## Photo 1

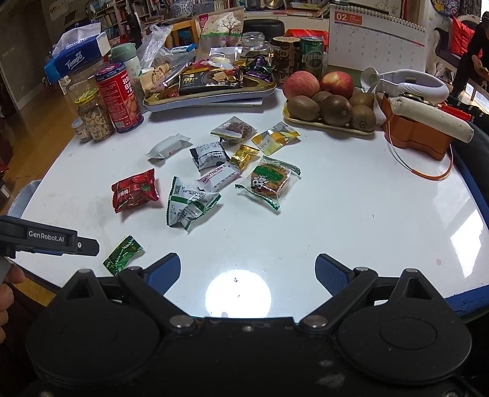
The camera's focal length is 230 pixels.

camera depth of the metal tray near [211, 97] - 43.9 centimeters
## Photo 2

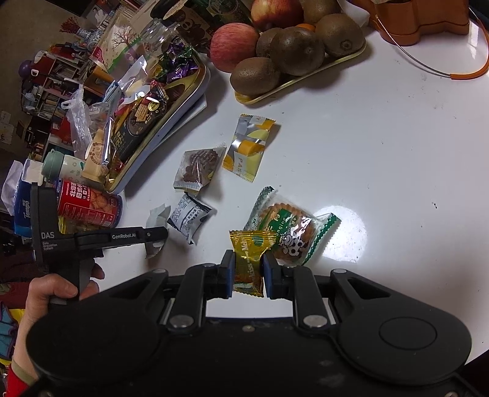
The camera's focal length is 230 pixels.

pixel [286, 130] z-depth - 24.8 centimeters
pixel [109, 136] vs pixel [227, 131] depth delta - 7.4 centimeters
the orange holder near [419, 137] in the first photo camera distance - 34.5 centimeters
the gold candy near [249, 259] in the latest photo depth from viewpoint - 14.3 centimeters
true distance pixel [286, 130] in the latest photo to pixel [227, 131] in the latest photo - 9.0 centimeters
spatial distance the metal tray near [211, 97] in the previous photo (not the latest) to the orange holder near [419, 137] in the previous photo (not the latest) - 43.4 centimeters
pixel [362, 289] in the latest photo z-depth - 7.5 centimeters
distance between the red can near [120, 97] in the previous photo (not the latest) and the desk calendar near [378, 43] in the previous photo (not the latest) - 59.8 centimeters
